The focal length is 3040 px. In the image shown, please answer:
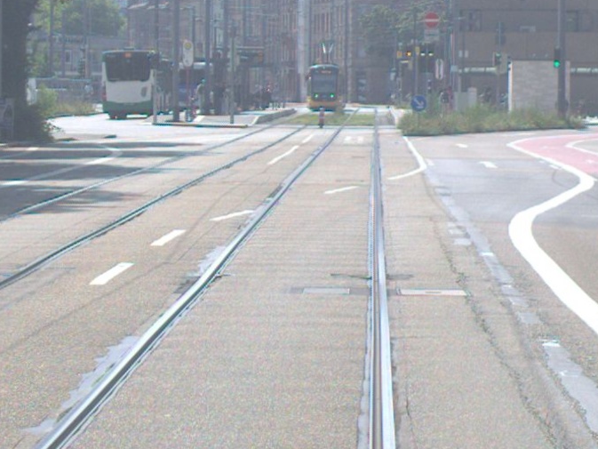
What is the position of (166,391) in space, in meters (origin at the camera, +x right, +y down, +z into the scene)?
(-0.68, 0.86, 15.81)

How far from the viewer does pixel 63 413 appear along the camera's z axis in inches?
579

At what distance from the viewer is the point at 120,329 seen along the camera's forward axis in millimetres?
19488

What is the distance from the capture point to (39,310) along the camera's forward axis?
21093mm

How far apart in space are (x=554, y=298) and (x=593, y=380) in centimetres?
648

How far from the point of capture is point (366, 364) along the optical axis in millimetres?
17303

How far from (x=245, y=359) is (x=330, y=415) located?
9.74 ft

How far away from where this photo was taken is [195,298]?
22.6 metres

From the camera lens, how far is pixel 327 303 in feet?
72.4

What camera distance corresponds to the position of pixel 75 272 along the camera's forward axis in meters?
25.6

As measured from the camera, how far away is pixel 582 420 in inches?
565

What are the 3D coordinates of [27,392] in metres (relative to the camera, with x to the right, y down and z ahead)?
(-1.39, 0.85, 15.62)

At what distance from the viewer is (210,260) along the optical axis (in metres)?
27.3

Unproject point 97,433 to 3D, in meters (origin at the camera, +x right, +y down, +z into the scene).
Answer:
(-0.93, 0.96, 14.14)
